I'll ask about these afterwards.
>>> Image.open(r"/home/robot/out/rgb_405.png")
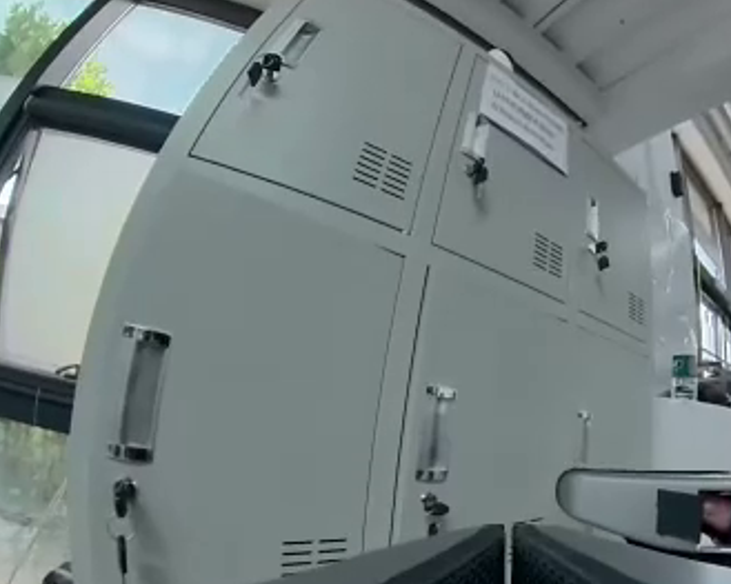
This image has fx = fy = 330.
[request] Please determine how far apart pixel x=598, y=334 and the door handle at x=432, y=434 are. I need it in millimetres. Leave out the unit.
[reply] 376
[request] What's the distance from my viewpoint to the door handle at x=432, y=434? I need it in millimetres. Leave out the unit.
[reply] 357
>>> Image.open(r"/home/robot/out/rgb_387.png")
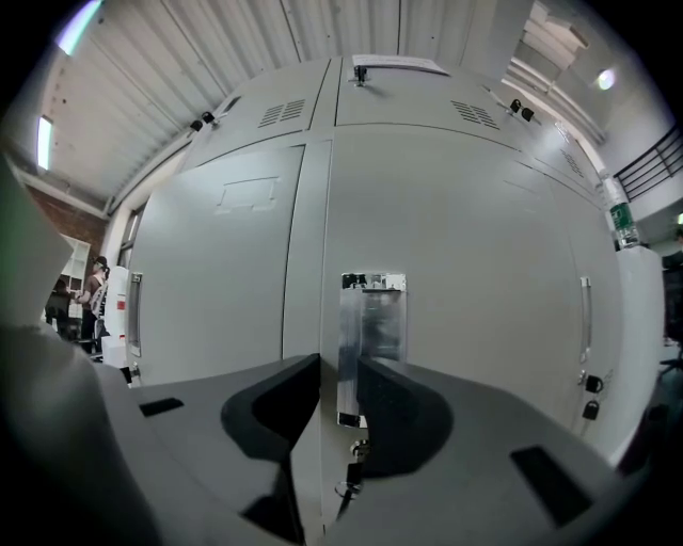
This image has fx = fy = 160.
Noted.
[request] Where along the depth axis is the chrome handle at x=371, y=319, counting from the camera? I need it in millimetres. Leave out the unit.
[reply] 101
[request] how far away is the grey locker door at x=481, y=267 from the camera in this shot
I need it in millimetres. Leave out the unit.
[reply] 99
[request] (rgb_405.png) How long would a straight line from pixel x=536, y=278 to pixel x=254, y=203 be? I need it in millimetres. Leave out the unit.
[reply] 390
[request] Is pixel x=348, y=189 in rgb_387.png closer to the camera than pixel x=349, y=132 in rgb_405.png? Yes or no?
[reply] Yes.
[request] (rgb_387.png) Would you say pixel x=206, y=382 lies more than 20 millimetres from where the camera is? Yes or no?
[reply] Yes.
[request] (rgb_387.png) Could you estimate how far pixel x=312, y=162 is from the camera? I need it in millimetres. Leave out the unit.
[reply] 136
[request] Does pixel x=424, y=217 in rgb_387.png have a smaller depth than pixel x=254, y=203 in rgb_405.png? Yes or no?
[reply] Yes.
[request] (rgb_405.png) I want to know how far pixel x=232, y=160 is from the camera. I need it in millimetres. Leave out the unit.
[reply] 376
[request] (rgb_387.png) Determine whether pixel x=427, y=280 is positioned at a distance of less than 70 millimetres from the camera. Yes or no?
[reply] No.
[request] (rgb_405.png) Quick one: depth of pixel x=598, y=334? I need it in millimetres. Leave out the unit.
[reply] 494
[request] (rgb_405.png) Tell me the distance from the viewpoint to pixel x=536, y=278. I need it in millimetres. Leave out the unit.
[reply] 474
